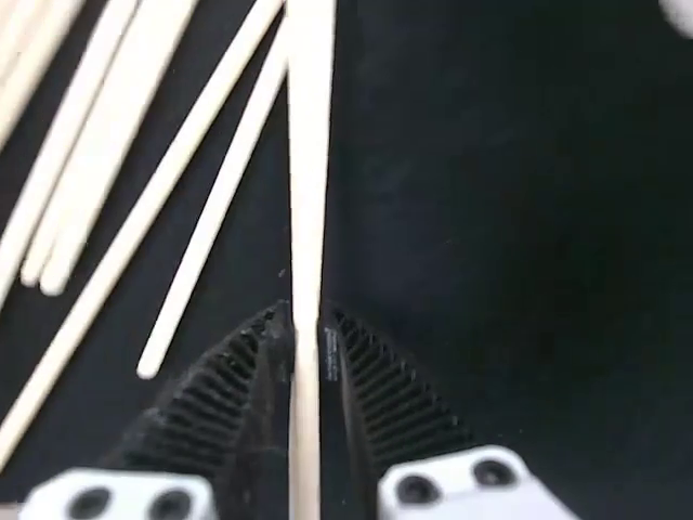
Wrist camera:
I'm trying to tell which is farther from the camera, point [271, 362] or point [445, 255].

point [445, 255]

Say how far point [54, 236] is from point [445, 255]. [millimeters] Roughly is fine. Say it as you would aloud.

one hundred fourteen millimetres

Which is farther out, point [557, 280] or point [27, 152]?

point [557, 280]

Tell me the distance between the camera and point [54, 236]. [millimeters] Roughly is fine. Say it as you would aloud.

one hundred thirty-six millimetres

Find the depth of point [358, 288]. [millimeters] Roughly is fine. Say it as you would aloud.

one hundred fifty-four millimetres

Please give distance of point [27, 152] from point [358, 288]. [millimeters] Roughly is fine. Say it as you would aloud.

ninety-nine millimetres

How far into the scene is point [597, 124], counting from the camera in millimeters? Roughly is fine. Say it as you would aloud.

one hundred fifty-four millimetres

